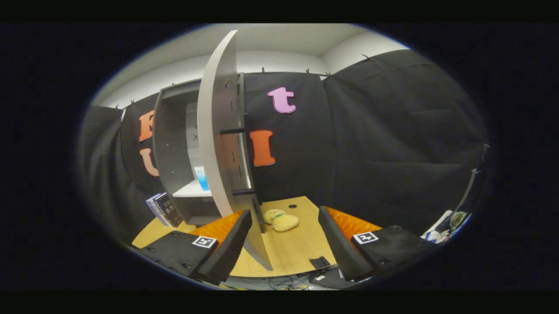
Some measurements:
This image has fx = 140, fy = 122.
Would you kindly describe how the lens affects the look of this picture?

Strong fisheye distortion with dark corners

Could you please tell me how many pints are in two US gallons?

16 pints

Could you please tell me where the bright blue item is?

On a shelf inside the cabinet

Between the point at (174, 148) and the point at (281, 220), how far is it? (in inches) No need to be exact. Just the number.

26

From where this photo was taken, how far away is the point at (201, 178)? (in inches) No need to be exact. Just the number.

20

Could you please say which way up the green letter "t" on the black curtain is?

The letter "t" is pink, not green, and it looks roughly upright

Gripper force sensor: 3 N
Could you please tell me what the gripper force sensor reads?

3 N

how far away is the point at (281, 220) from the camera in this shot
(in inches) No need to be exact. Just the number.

26

